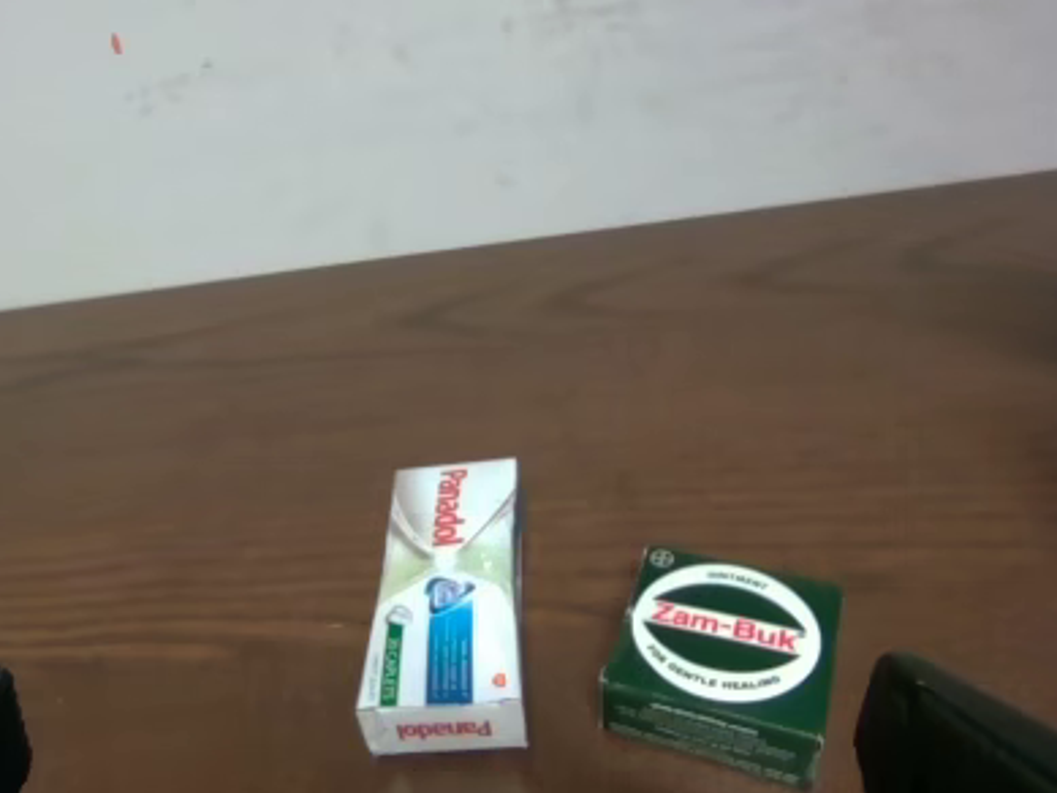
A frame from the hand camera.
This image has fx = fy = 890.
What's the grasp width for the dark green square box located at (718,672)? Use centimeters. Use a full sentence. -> The dark green square box located at (718,672) has a width of 6.1cm.
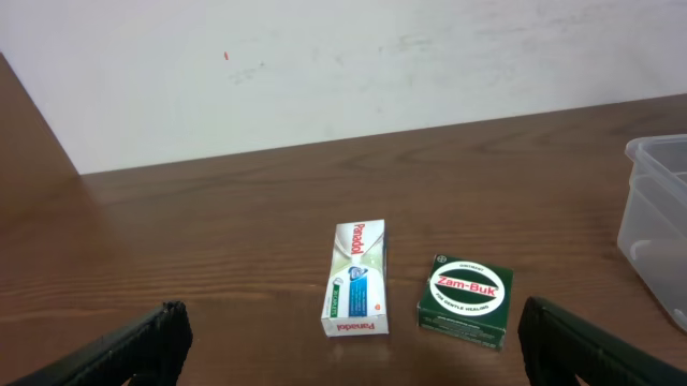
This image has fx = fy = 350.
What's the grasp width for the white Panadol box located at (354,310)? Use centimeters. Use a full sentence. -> The white Panadol box located at (354,310) has a width of 4.7cm.
